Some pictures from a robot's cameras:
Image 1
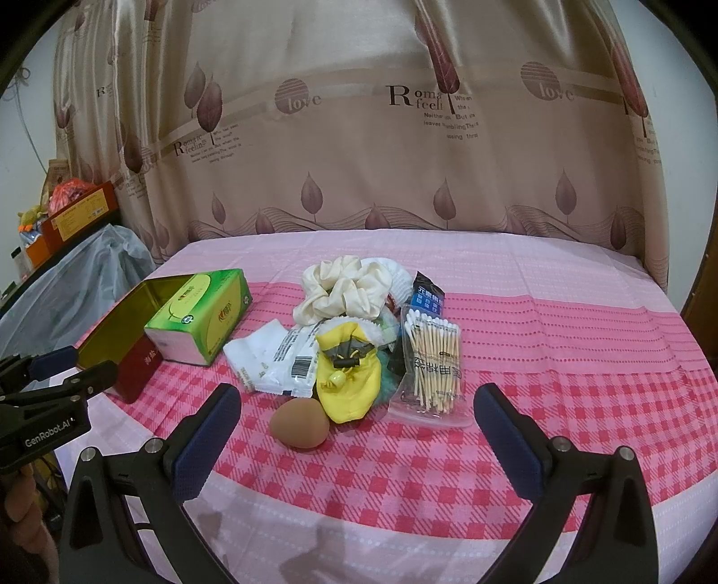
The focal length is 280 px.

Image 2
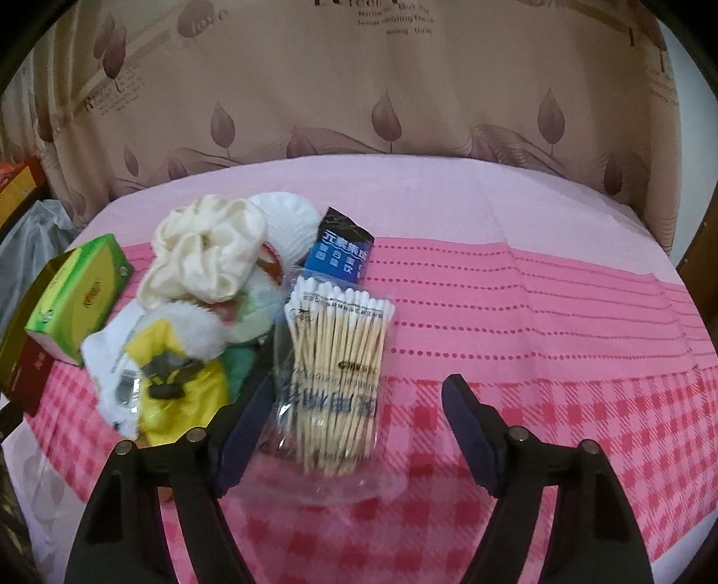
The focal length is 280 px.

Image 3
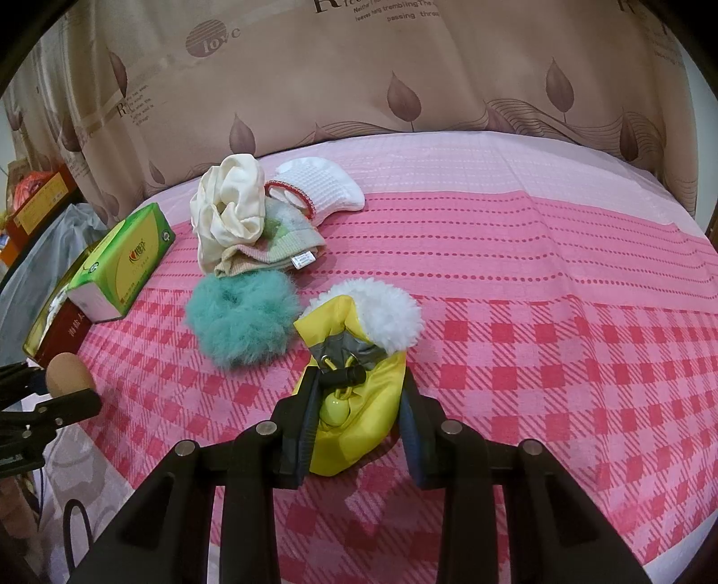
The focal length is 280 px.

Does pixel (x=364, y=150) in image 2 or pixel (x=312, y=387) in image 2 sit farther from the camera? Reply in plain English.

I'd go with pixel (x=364, y=150) in image 2.

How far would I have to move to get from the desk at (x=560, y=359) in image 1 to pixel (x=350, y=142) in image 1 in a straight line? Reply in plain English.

Approximately 19.4 in.

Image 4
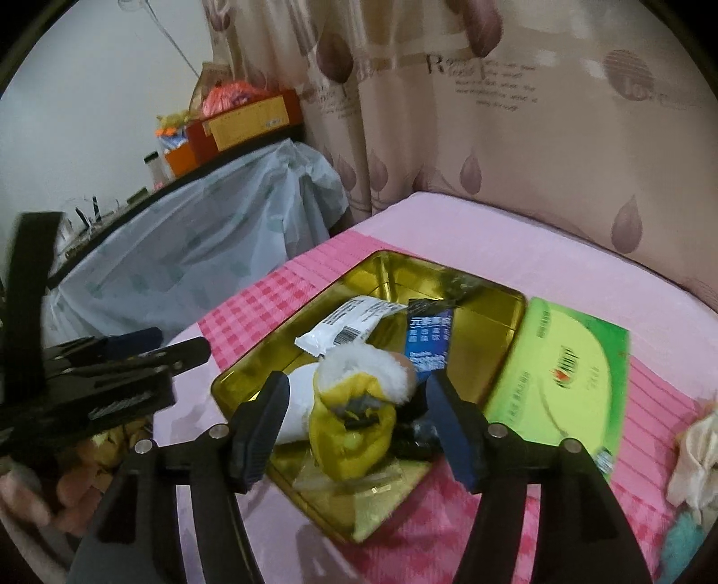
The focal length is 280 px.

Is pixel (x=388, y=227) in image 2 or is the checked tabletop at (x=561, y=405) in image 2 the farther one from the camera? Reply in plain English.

Pixel (x=388, y=227) in image 2 lies farther out.

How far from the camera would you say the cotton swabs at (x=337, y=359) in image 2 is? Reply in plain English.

I'd estimate 4.9 in.

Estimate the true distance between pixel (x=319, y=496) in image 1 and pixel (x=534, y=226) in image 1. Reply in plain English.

My estimate is 21.8 in.

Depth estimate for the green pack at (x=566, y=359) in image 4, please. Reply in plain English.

Maybe 6.1 in.

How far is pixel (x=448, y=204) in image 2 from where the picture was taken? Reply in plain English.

That's 10.6 in.

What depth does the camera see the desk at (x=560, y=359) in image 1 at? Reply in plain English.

The depth is 9.2 in.

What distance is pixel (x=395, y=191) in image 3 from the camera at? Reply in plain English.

It's 9.8 in away.

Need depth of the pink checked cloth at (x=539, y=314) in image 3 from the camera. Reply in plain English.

I'd estimate 5.4 in.

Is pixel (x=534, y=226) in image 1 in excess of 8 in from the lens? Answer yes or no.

Yes.

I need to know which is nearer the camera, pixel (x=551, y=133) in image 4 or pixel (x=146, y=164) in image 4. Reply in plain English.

Pixel (x=551, y=133) in image 4 is the nearer one.

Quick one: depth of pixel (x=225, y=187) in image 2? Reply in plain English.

Roughly 14.0 in from the viewpoint.

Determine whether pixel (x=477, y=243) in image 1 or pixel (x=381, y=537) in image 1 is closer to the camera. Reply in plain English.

It's pixel (x=381, y=537) in image 1.

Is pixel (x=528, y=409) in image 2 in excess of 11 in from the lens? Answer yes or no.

No.

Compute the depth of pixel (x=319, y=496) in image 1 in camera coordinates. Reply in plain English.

It's about 6.5 in away.

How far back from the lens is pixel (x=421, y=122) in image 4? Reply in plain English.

Roughly 17.4 in from the viewpoint.

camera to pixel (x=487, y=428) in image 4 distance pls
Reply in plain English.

Maybe 2.8 in.

